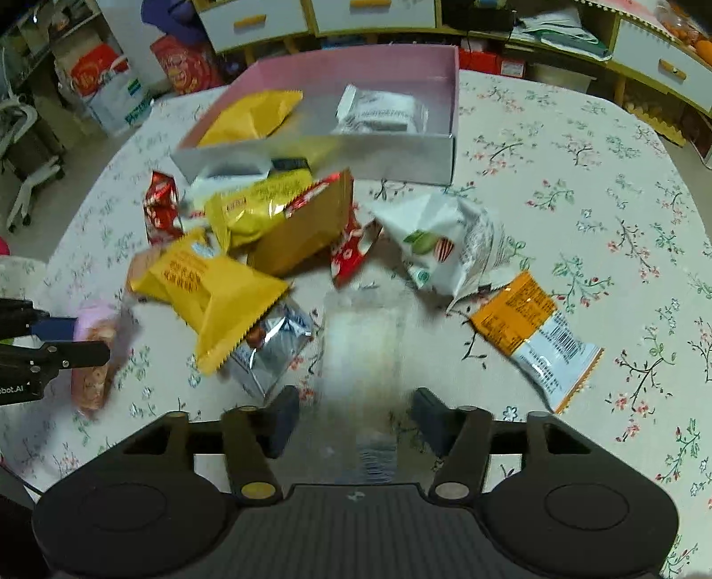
The round table at pixel column 579, row 187 is how far from the camera in cm? A rough figure will do. Just the number. 22
Camera-to-crumpled white bag at pixel column 445, row 241 range in cm? A rough figure will do. Just the number. 17
Estimate how far from the lens the pink-walled box at pixel column 401, row 67 is. Measure in cm. A rough figure will do. Just the number. 30
